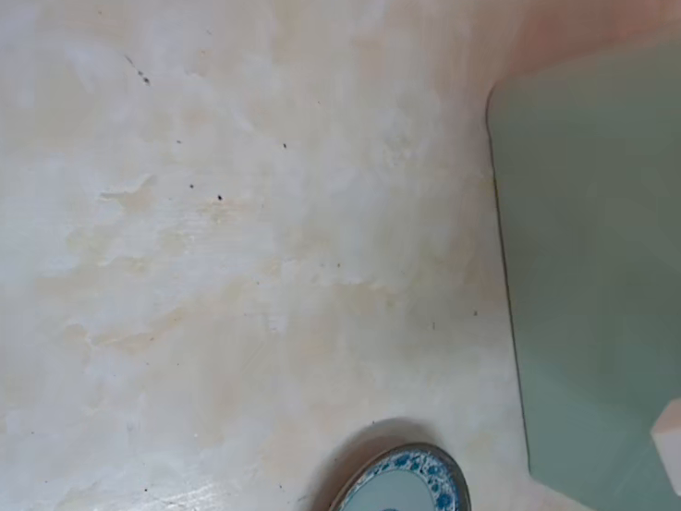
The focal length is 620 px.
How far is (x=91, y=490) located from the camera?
10.59 inches

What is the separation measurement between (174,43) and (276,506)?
23.0 centimetres

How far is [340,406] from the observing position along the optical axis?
0.37 metres

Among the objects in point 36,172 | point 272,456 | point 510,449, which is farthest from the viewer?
point 510,449

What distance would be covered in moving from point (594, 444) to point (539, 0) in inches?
11.65

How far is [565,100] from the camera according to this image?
384 mm

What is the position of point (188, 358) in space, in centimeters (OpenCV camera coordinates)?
(-7.5, 4.8, 29.9)

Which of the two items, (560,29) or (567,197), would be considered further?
(560,29)

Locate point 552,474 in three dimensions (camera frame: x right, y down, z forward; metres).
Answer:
(0.162, 0.160, 0.471)

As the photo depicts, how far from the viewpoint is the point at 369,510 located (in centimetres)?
38.2

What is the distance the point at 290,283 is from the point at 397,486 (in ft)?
0.51

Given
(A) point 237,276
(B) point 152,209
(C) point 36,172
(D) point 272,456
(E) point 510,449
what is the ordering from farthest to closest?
(E) point 510,449 → (D) point 272,456 → (A) point 237,276 → (B) point 152,209 → (C) point 36,172

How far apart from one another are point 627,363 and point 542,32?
0.763 ft

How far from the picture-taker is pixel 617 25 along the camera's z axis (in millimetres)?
547

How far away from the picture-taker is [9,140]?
245 millimetres

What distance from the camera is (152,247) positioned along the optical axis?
28.5 cm

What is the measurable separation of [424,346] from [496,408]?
0.10 m

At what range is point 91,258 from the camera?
0.27 meters

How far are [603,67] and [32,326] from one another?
32.2 cm

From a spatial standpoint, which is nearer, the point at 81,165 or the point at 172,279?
the point at 81,165

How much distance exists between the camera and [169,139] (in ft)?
0.95

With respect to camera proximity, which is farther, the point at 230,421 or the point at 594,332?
the point at 594,332

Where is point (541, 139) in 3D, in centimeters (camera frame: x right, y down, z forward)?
(12.5, -6.6, 40.3)
